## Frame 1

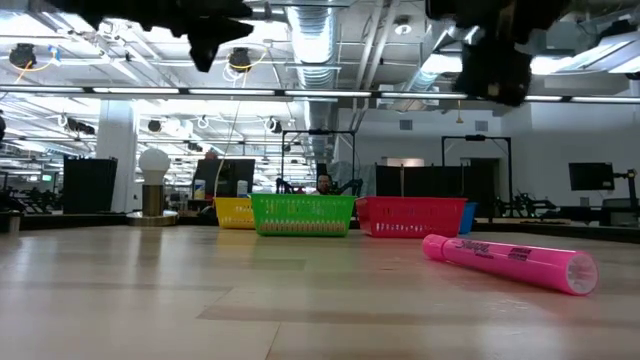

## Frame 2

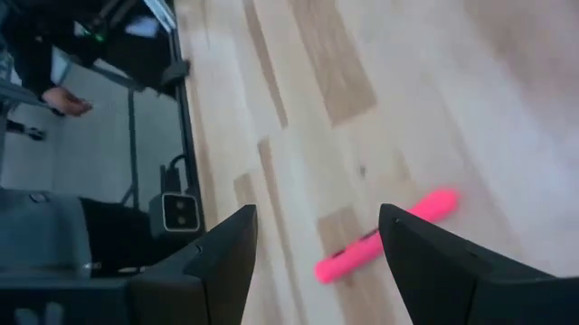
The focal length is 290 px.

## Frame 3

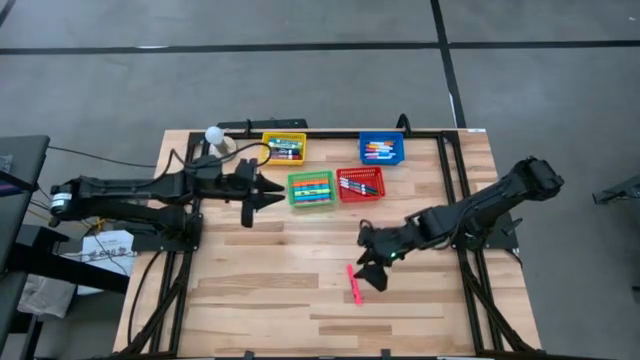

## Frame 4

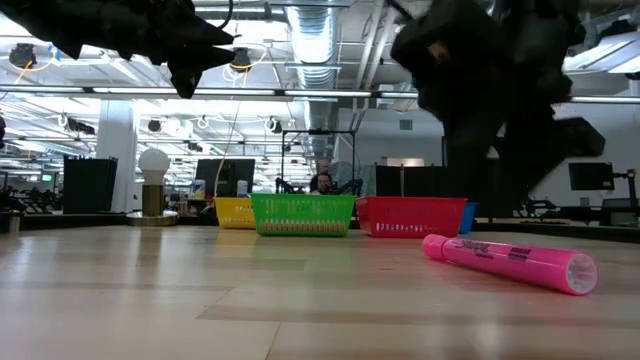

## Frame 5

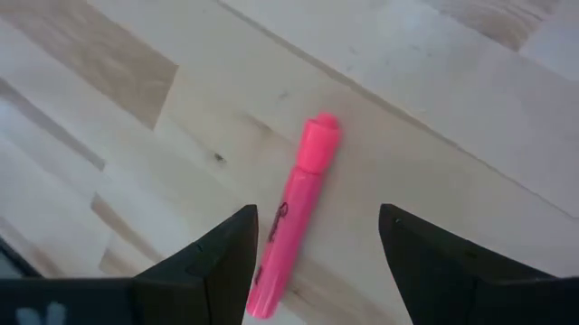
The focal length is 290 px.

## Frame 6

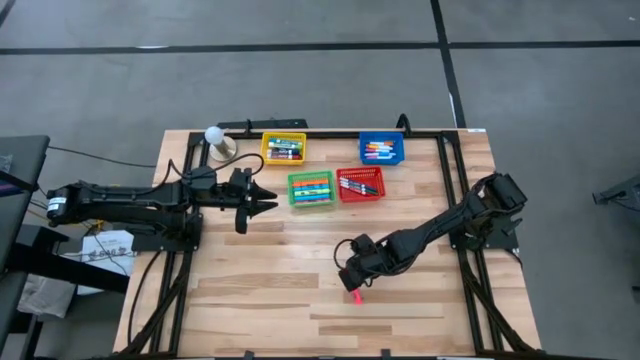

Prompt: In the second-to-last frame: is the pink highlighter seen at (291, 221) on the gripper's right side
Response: nope

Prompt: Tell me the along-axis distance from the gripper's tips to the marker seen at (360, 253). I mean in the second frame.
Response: about 9.0 centimeters

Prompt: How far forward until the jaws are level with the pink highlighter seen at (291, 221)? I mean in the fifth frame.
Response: about 3.6 centimeters

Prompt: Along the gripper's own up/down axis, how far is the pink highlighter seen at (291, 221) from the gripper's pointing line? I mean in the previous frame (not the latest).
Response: 2.6 centimeters down

